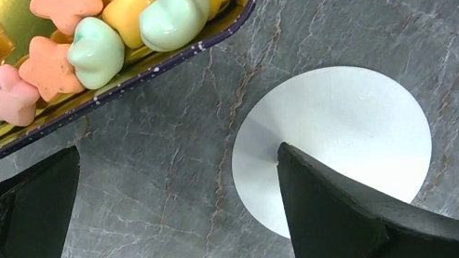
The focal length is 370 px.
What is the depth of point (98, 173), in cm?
16.1
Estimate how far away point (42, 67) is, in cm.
12.8
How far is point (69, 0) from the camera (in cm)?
11.9
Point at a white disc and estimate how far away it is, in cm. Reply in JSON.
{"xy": [350, 117], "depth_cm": 14.6}
